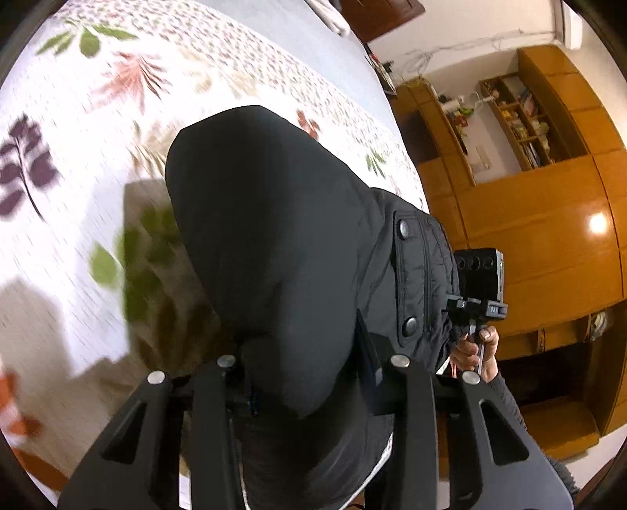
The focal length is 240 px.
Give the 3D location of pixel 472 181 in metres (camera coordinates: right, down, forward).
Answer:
(1.235, -0.600, 1.526)

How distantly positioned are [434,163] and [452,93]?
37.77 inches

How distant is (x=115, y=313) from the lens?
98mm

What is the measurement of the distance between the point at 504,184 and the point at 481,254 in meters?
1.666

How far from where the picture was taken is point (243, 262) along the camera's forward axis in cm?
8.4

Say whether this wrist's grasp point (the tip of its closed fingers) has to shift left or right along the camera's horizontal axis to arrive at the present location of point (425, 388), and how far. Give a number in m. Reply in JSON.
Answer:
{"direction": "right", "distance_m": 0.034}

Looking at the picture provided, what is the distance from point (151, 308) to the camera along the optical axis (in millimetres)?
123

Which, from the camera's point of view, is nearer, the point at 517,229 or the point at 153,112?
the point at 153,112

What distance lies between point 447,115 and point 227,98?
2344 mm

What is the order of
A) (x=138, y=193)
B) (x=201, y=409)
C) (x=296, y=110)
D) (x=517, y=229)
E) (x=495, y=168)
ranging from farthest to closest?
1. (x=495, y=168)
2. (x=517, y=229)
3. (x=296, y=110)
4. (x=138, y=193)
5. (x=201, y=409)

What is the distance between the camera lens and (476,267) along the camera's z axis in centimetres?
32.2

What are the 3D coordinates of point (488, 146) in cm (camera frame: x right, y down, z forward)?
(184.3, -118.2, 185.7)

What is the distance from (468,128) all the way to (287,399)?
296.3cm

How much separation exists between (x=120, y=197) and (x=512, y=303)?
2048mm

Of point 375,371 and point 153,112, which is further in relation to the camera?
point 153,112

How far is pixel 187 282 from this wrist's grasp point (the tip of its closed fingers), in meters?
0.090

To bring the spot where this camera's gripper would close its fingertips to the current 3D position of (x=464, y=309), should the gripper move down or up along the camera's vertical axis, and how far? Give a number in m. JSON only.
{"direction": "down", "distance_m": 0.037}

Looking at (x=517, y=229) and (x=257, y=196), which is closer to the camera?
(x=257, y=196)

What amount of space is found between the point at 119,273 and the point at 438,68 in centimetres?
271.5

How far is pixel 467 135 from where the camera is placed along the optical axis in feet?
6.564

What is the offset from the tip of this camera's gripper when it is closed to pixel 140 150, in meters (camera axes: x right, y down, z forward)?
(-0.129, -0.115, 0.001)

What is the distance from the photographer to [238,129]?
89 millimetres

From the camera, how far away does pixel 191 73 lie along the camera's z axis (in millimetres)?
176

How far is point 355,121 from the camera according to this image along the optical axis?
47.4 cm

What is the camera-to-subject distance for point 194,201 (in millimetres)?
93

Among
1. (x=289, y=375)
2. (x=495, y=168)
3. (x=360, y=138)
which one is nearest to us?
(x=289, y=375)

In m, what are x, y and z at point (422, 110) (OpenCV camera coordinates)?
(0.990, -1.353, 1.747)
